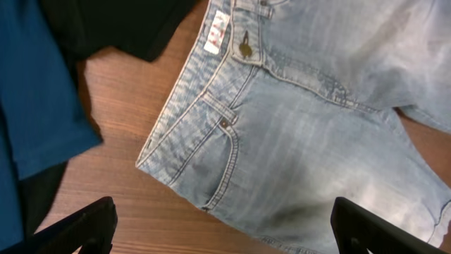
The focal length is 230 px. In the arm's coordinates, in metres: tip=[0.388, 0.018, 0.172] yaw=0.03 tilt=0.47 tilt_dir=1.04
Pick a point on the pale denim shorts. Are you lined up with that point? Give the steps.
Pale denim shorts: at (277, 137)
Where the gripper would land: (183, 145)
Gap right in the image ≈ 0.125 m
Gap up in the image ≈ 0.007 m
Image right, in the arm's axes = (cos(yaw), sin(yaw)) = (cos(0.03), sin(0.03)) = (1.000, 0.030)
Image up, in the arm's axes = (-sin(yaw), cos(yaw)) = (-0.030, 1.000)
Move = gap right * image right + gap up * image up = 0.125 * (1.000, 0.030) + 0.007 * (-0.030, 1.000) = (0.125, 0.011) m
New position = tip + move = (0.388, 0.018) + (0.125, 0.011) = (0.513, 0.029) m
Distance to move = sqrt(0.125^2 + 0.011^2) = 0.125 m
Lined up (within 0.02 m)? 0.125 >= 0.02, so no
